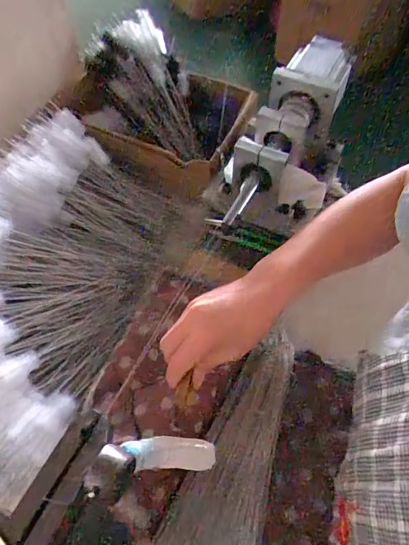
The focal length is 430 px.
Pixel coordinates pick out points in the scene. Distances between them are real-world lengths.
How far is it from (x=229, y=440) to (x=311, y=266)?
0.20 metres

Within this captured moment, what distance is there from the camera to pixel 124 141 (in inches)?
24.45

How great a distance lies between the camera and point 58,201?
21.15 inches

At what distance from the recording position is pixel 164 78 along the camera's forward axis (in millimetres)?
692

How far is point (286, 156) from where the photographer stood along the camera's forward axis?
481 millimetres

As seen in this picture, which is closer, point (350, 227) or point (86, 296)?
point (350, 227)

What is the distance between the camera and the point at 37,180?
0.52 metres

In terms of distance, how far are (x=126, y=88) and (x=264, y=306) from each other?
0.47m

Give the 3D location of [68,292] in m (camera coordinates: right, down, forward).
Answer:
(-0.159, 0.023, 0.500)

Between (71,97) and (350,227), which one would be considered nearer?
(350,227)

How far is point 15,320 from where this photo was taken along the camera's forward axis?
0.44 metres

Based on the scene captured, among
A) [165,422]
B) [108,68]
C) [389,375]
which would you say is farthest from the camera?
[108,68]

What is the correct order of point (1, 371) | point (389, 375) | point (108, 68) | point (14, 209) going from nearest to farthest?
point (389, 375), point (1, 371), point (14, 209), point (108, 68)

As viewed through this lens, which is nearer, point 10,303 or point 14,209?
point 10,303

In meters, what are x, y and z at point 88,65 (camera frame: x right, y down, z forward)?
(-0.188, -0.336, 0.696)

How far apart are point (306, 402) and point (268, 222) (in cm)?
22.6

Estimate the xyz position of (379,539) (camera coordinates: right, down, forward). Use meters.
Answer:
(0.114, 0.174, 0.279)

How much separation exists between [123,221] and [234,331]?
10.70 inches

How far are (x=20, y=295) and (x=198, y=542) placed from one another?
1.012 feet

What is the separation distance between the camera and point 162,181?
2.010 feet

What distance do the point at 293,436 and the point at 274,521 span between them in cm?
8.7

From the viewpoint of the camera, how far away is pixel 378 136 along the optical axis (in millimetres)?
591

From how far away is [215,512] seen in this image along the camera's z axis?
0.43 m
